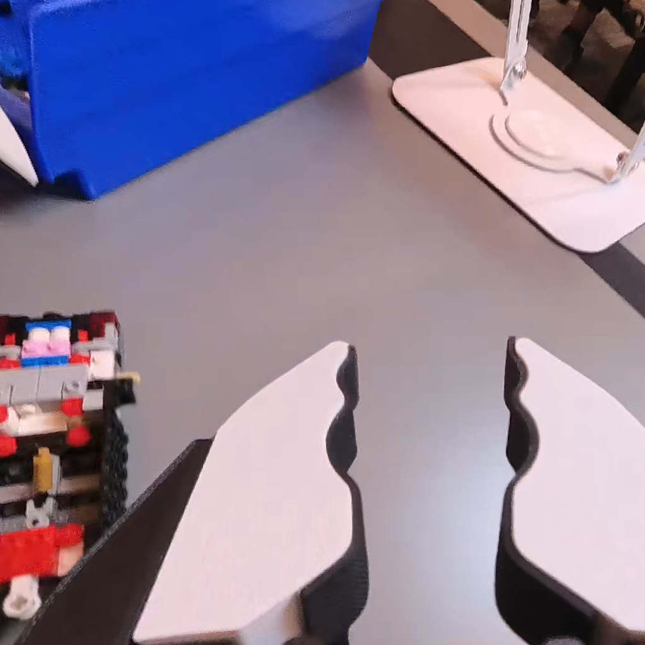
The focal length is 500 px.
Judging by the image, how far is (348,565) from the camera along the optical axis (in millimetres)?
68

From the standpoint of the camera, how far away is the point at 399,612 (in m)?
0.19

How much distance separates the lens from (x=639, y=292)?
32.4cm

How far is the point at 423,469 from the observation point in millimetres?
233

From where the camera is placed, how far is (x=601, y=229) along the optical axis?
35.6 cm

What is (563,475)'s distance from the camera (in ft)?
0.25

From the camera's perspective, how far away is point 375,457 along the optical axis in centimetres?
23.7

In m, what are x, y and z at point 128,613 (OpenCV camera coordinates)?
(-0.024, 0.038, 0.067)

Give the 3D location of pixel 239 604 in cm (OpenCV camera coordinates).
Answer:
(-1.0, 3.7, 6.5)

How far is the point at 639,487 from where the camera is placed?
0.231 ft
